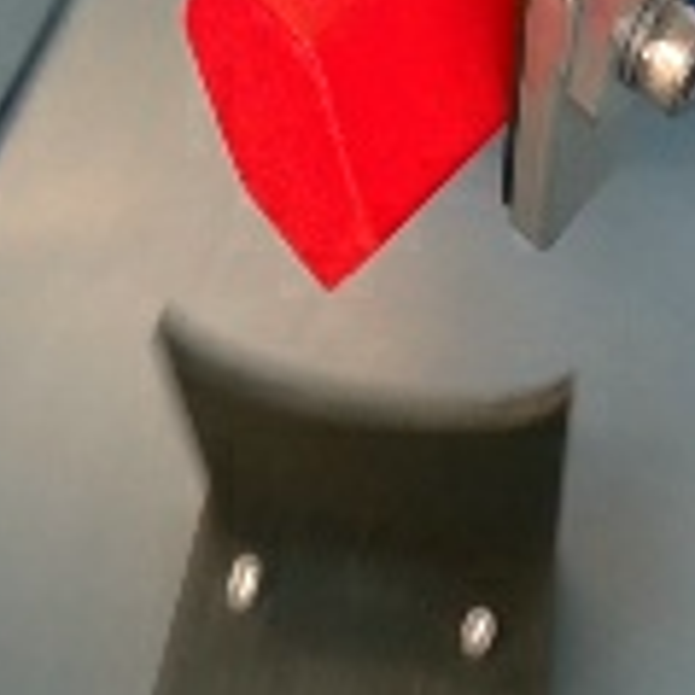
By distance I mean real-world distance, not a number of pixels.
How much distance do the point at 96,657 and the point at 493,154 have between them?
0.212m

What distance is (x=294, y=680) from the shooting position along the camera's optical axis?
0.287 meters

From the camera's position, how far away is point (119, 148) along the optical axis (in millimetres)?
409

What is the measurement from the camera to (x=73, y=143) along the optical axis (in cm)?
41.5

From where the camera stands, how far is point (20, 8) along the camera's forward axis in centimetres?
44.0

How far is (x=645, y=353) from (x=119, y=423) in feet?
0.640

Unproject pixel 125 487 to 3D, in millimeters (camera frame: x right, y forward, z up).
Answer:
(-78, 332, -37)

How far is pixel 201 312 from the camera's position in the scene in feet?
1.194

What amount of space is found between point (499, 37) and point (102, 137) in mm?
327

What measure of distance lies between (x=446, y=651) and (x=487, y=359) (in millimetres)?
88

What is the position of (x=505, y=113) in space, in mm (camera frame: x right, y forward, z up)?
(22, 125, 25)

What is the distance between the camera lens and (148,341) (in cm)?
36.0

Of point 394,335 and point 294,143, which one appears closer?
point 294,143

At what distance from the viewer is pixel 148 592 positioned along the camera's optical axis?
31.3cm

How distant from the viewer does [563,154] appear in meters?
0.120

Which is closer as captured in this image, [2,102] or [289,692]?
[289,692]

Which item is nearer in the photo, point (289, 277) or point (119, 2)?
point (289, 277)

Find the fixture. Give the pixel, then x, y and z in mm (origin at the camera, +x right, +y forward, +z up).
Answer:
[353,651], at (2, 288, -70)
